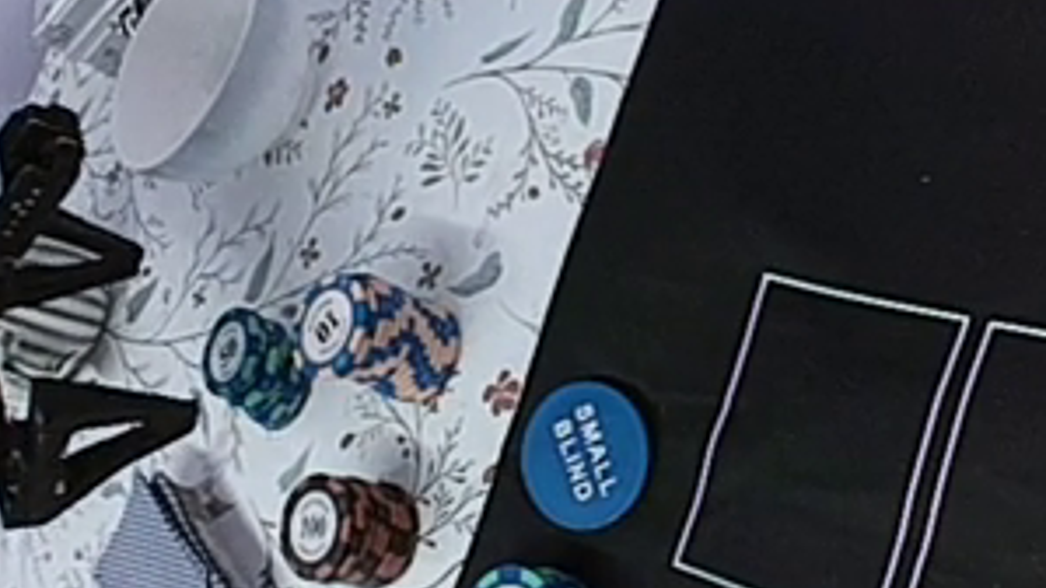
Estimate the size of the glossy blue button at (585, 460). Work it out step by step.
Real size ≈ 4.8 cm
Edge pixels: (585, 383), (585, 530)
Apparent size = 530 - 383 = 147 px
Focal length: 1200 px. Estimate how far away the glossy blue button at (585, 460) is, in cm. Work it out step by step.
Depth = focal length · real size / apparent size = 1200 · 4.8 / 147 = 39.2 cm
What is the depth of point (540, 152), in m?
0.46
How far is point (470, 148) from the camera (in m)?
0.48
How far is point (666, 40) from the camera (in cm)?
41.7
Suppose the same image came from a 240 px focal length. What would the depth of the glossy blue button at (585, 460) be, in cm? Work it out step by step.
Depth = focal length · real size / apparent size = 240 · 4.8 / 147 = 7.8 cm
